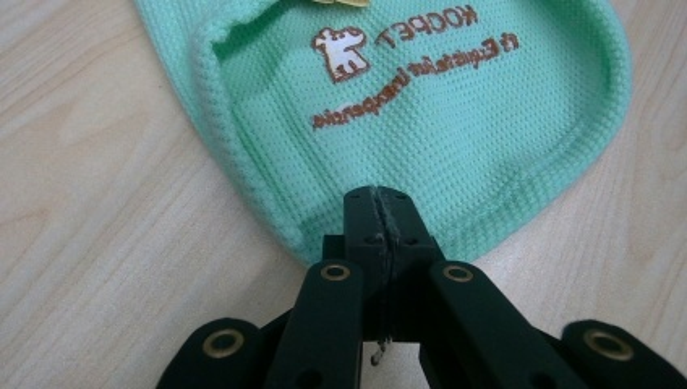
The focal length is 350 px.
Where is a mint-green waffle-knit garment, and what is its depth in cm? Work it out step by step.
Location: (448, 101)
Opposite edges: (200, 132), (614, 132)
Span in pixels = 614 - 200 = 414 px
Real span ≈ 14.4 cm
Distance = focal length × real span / span in pixels = 350 × 14.4 / 414 = 12.2 cm
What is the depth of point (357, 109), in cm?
10.5
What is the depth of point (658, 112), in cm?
14.2
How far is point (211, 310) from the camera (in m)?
0.102
